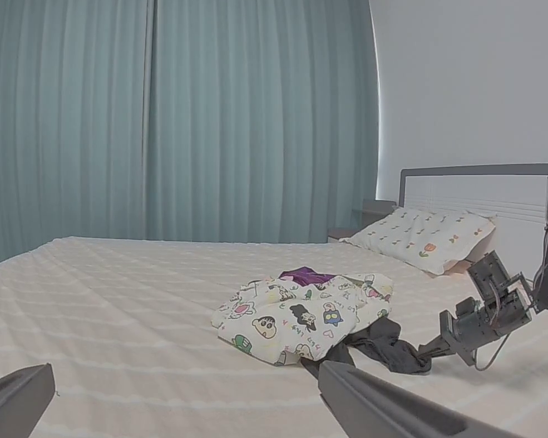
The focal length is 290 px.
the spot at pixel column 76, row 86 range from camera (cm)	150
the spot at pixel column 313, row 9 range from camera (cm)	190
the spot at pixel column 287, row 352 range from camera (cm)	46
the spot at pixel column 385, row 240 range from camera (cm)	145
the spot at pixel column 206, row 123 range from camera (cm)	177
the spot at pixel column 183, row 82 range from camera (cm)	171
